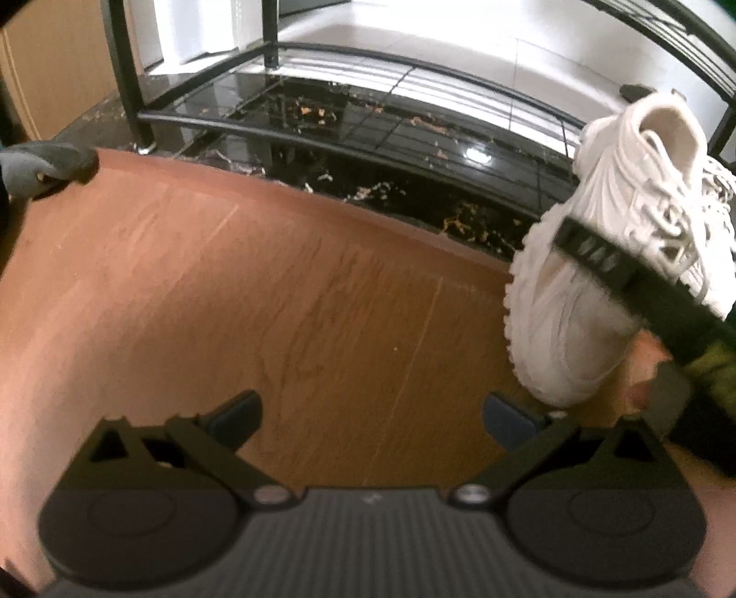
So how far away from us is point [344, 238] in this picture? No need to be exact. Reply in plain English.
11 in, roughly.
So how far away from us is the wooden floor at [276, 285] in this picture? No need to be exact. Reply in plain English.
10 in, roughly.
So how far away from us is point [106, 385] in this picture? No need to be exact. Reply in plain English.
7 in, roughly.
So how far away from us is point [227, 424] in this picture? No need to be exact. Reply in plain English.
4 in, roughly.
